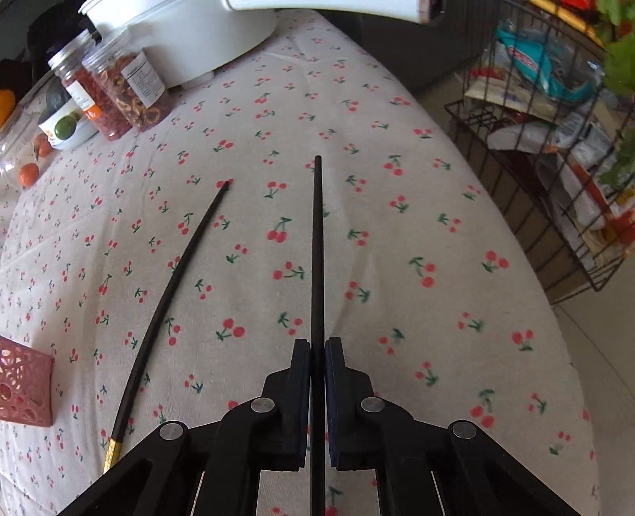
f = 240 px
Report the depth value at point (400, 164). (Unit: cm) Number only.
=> 18.1
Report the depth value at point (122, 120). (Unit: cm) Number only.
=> 26.2
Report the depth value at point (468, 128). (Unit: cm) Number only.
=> 31.5
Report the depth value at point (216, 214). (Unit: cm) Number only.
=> 19.2
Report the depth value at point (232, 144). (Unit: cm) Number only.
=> 22.0
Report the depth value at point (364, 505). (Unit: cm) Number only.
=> 10.3
